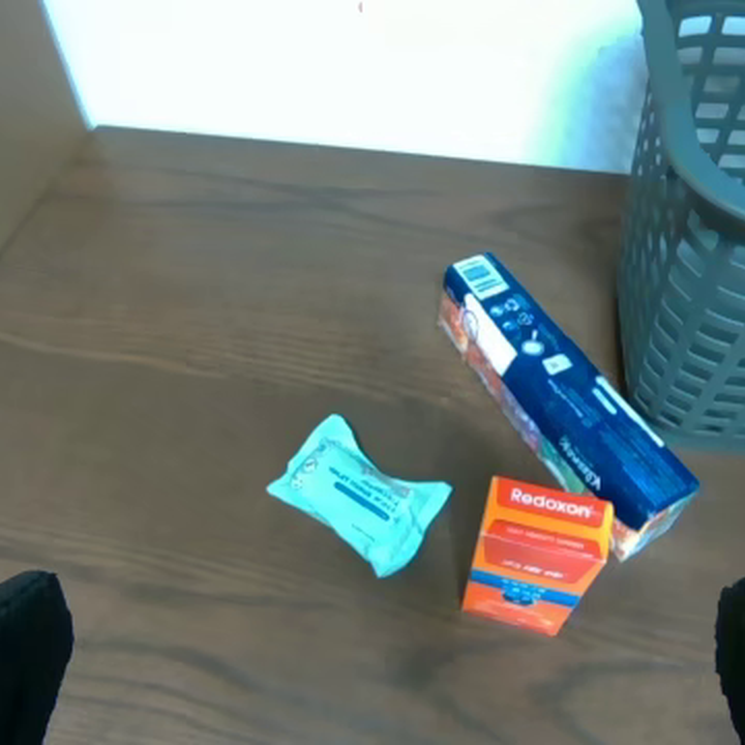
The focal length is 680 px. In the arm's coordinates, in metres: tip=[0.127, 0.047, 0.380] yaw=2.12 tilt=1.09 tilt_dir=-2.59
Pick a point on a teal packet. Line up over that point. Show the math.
Teal packet: pixel (377, 508)
Where the gripper would land: below the image
Error right in the image: about -0.010 m
Error up in the image: about 0.182 m
Image right, in the arm's axes = (cos(yaw), sin(yaw)) = (cos(2.12), sin(2.12)) = (-0.522, 0.853)
Image up, in the arm's axes = (-sin(yaw), cos(yaw)) = (-0.853, -0.522)
Move = error right * image right + error up * image up = -0.010 * (-0.522, 0.853) + 0.182 * (-0.853, -0.522) = (-0.150, -0.104) m
New position = tip + move = (0.127, 0.047) + (-0.150, -0.104) = (-0.023, -0.057) m
Length of the move = sqrt((-0.150)^2 + (-0.104)^2) = 0.183 m
Already lined up (within 0.02 m)? 0.183 >= 0.02, so no
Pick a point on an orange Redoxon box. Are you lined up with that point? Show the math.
Orange Redoxon box: pixel (543, 545)
Where the gripper would land: below the image
Error right in the image: about 0.082 m
Error up in the image: about 0.113 m
Image right, in the arm's axes = (cos(yaw), sin(yaw)) = (cos(2.12), sin(2.12)) = (-0.522, 0.853)
Image up, in the arm's axes = (-sin(yaw), cos(yaw)) = (-0.853, -0.522)
Move = error right * image right + error up * image up = 0.082 * (-0.522, 0.853) + 0.113 * (-0.853, -0.522) = (-0.139, 0.011) m
New position = tip + move = (0.127, 0.047) + (-0.139, 0.011) = (-0.012, 0.058) m
Length of the move = sqrt((-0.139)^2 + 0.011^2) = 0.139 m
Lined up (within 0.02 m)? 0.139 >= 0.02, so no
